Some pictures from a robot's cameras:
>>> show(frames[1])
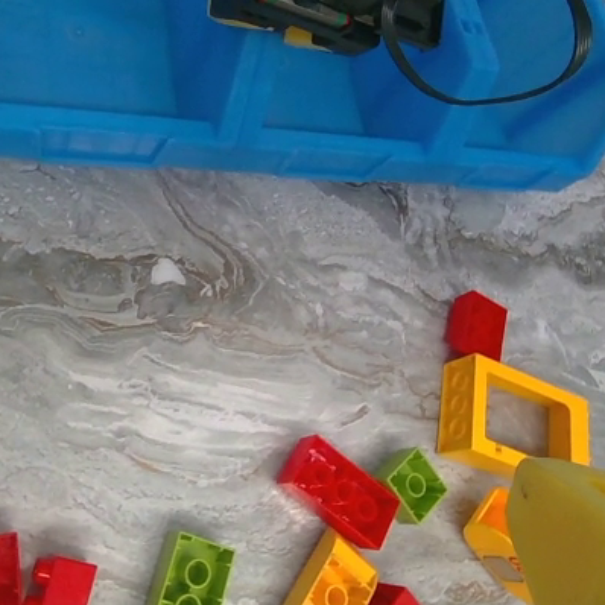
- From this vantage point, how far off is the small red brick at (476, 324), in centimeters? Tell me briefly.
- Around 40.8 centimetres.
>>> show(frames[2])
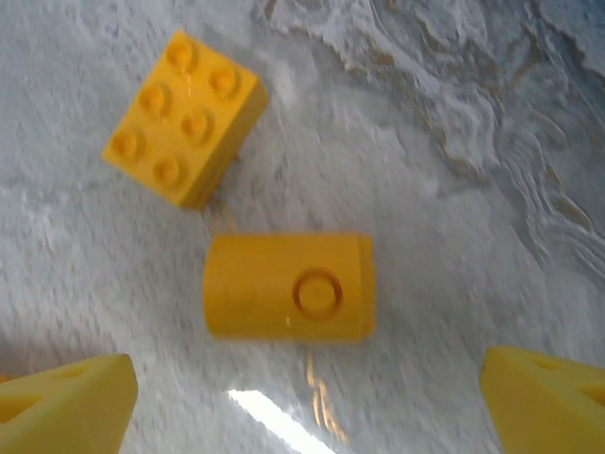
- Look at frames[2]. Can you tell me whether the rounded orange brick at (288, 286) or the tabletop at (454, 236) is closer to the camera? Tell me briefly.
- The rounded orange brick sits closer.
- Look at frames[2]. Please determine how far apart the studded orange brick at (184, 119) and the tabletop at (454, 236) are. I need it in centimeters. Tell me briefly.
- roughly 9.5 centimetres
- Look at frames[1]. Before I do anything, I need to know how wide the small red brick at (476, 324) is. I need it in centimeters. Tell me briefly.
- I'd put it at 4.0 centimetres.
